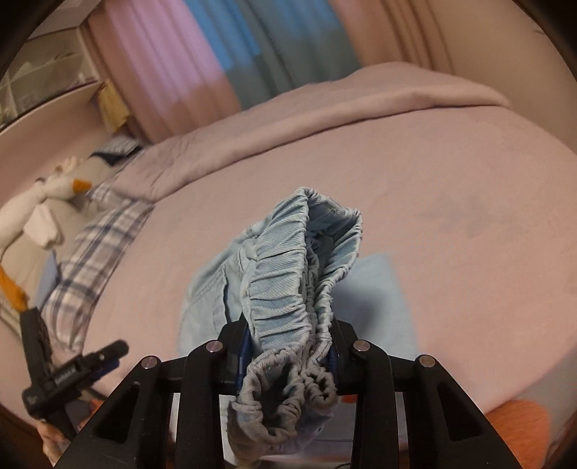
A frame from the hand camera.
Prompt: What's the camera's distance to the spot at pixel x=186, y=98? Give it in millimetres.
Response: 1151 mm

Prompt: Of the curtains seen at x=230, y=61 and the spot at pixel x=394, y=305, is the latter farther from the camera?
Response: no

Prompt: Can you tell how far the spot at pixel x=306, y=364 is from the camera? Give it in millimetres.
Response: 80 mm

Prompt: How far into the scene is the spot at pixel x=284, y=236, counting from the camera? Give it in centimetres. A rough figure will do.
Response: 10 cm

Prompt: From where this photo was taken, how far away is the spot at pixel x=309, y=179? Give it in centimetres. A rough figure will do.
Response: 44 cm

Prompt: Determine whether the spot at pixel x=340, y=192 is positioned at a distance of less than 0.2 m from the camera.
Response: no

